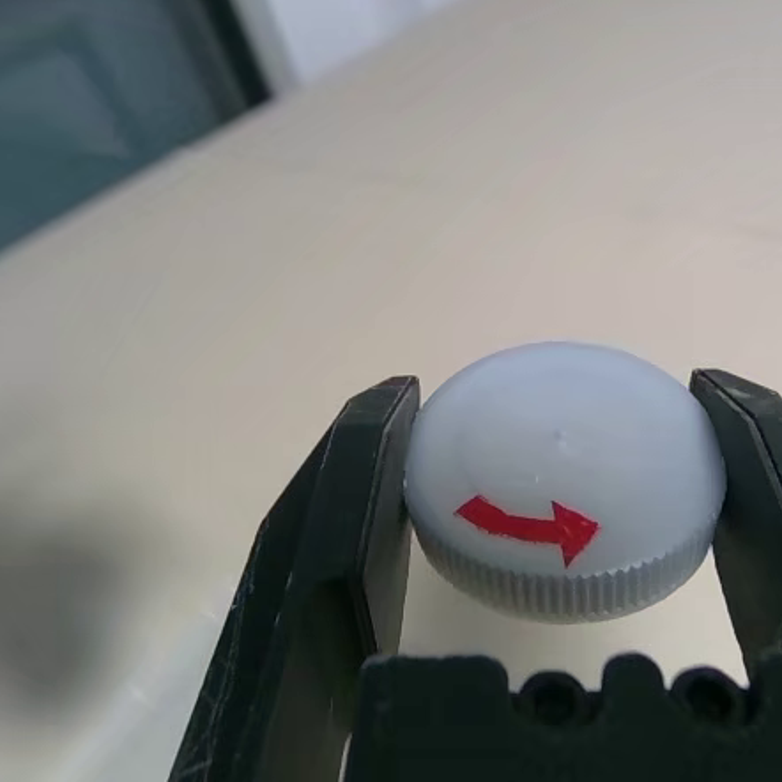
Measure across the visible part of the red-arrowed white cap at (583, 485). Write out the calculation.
Physical size ≈ 4.6 cm
Opposite edges: (407, 463), (720, 502)
Size in pixels = √((720 - 407)² + (502 - 463)²) = 315 px
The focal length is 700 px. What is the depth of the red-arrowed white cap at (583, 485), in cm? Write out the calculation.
Depth = focal length · physical size / size in pixels = 700 · 4.6 / 315 = 10.2 cm
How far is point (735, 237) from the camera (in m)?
0.476
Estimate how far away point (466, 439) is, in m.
0.105
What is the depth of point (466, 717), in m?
0.061
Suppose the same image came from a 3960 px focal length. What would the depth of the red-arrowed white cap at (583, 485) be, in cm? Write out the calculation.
Depth = focal length · physical size / size in pixels = 3960 · 4.6 / 315 = 57.8 cm
